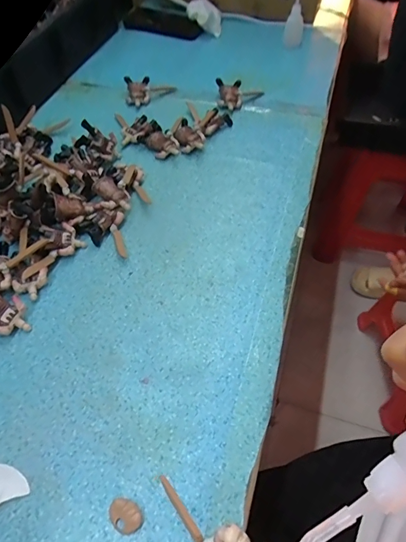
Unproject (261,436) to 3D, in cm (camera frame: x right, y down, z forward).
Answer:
(4.7, 13.4, 31.0)

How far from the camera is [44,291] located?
1.283ft

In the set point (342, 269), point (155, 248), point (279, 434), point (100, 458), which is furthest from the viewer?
point (342, 269)

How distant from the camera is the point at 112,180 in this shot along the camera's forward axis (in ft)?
1.465

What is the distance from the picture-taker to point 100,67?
2.089ft

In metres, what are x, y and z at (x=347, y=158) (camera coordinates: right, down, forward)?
(0.429, -0.333, 1.135)

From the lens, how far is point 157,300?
386 mm

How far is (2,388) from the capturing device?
1.091 ft

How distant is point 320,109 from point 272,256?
0.281 m

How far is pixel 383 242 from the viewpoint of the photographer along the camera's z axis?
45.76 inches

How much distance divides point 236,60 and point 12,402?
0.603 m

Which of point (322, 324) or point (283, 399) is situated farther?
point (322, 324)

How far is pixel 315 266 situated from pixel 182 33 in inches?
31.90

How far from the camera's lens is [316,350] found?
111.5 centimetres

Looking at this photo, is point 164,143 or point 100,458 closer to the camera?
point 100,458

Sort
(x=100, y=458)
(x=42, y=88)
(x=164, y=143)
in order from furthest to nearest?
(x=42, y=88) → (x=164, y=143) → (x=100, y=458)

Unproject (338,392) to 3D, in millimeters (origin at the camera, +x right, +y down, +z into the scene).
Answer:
(376, 336, 1063)

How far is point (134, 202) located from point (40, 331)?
0.187 meters

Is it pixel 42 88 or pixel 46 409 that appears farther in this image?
pixel 42 88

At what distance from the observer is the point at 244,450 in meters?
0.303

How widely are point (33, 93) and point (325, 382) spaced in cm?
97.1

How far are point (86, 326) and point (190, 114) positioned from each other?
0.352 meters

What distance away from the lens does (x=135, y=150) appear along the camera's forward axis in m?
0.522
